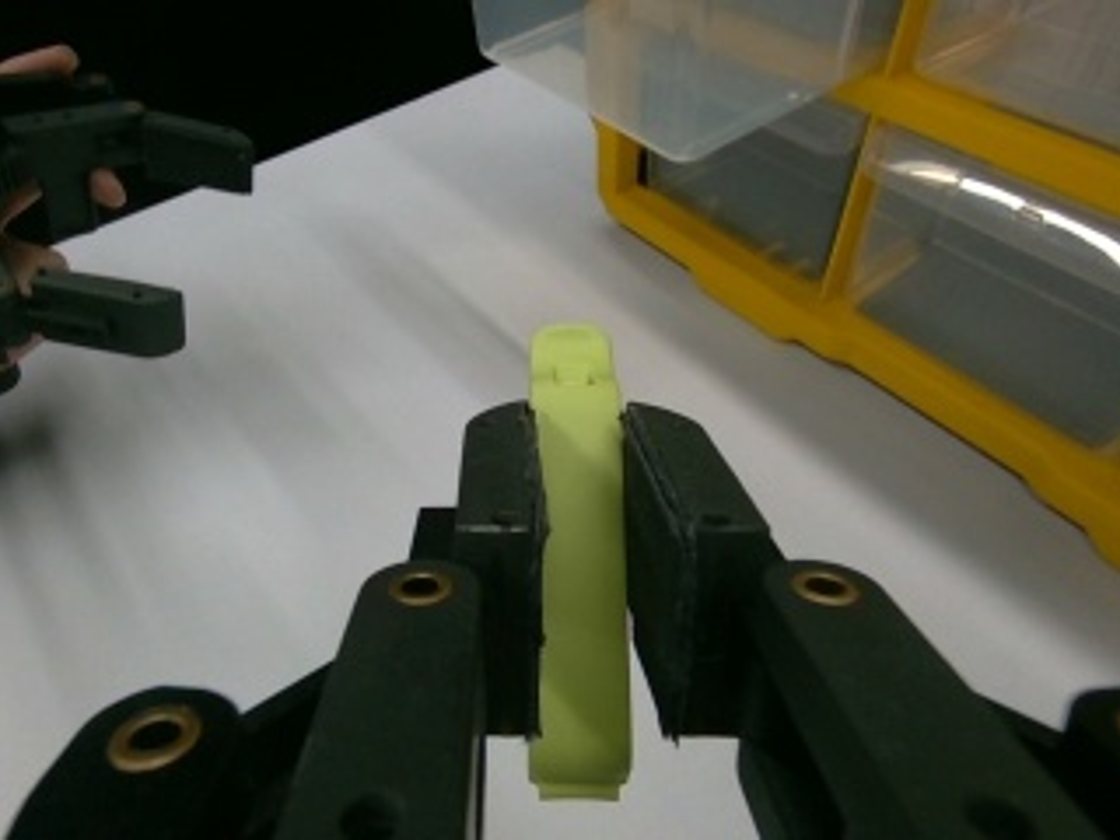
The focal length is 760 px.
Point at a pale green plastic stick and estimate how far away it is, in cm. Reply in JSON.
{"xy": [582, 743], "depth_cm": 8.5}
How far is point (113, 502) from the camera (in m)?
0.31
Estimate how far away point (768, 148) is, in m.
0.31
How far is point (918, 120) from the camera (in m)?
0.24
